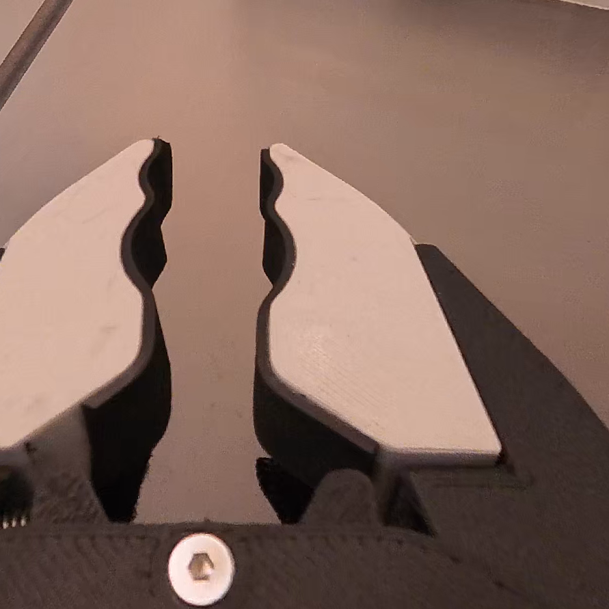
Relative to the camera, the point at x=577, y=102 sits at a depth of 0.329 m.
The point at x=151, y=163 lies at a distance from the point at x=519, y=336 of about 0.074 m.
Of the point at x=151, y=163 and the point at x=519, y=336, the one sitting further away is the point at x=151, y=163.
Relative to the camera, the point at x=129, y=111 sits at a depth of 0.338 m.
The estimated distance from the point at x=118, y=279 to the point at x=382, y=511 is 0.048 m.
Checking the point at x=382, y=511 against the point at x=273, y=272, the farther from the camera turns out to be the point at x=273, y=272.
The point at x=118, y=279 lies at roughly 0.084 m from the camera.
